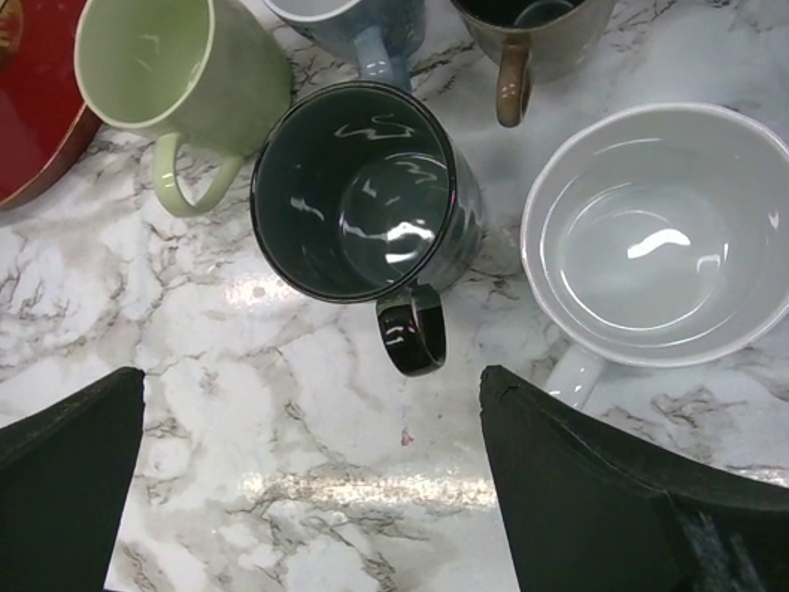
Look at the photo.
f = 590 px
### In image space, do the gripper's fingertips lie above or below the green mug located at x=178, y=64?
In the image, the gripper's fingertips are below the green mug located at x=178, y=64.

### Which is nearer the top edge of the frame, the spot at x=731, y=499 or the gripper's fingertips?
The gripper's fingertips are closer to the top edge than the spot at x=731, y=499.

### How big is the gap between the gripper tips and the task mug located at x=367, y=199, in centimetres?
18.8 centimetres from the fingertips.

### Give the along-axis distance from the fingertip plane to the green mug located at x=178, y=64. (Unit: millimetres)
Close to 257 millimetres.

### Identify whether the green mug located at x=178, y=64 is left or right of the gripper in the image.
Left.

